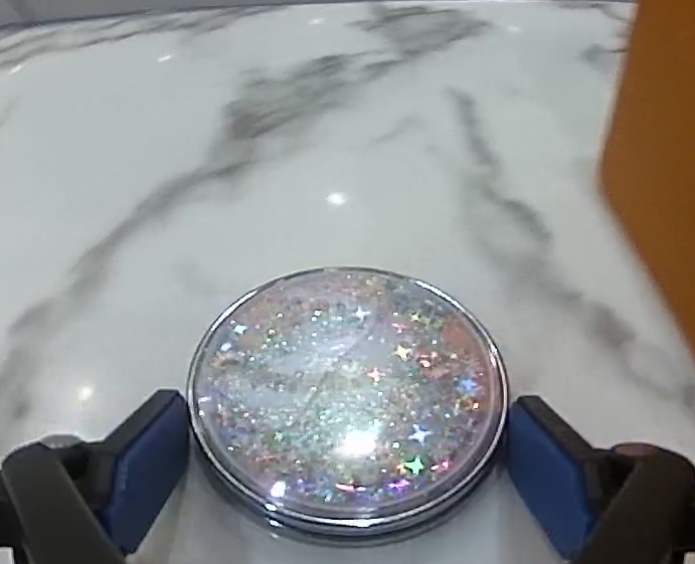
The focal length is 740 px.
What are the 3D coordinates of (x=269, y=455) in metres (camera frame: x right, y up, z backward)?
(-0.013, -0.030, -0.127)

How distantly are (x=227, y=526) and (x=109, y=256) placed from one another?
0.104 meters

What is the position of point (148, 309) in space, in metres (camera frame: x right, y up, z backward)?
(-0.052, -0.007, -0.194)

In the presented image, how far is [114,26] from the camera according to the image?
0.310 metres

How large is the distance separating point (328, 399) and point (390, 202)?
0.340 ft

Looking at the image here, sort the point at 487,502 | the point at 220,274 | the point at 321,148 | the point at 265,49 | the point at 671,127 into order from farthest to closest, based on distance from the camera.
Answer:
the point at 265,49 > the point at 321,148 > the point at 220,274 > the point at 671,127 > the point at 487,502

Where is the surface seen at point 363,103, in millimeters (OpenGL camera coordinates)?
(6, 64, -265)

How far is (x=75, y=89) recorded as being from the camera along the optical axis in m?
0.272

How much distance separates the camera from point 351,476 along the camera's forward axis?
0.125 metres

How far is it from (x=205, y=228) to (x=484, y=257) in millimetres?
80

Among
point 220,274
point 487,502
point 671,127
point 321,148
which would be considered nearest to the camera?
point 487,502

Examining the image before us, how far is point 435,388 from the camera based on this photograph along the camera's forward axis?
0.135 m

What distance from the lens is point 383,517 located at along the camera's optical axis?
12.2 cm

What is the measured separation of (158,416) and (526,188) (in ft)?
0.498

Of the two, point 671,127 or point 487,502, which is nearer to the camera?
point 487,502

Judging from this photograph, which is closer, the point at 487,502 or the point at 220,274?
the point at 487,502

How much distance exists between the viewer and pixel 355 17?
1.033ft

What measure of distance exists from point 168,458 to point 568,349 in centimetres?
10.8

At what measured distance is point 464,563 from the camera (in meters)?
0.132

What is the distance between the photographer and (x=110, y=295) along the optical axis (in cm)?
19.8

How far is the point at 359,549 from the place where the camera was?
0.127 meters

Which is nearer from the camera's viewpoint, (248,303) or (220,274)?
(248,303)

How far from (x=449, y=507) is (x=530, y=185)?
135 mm
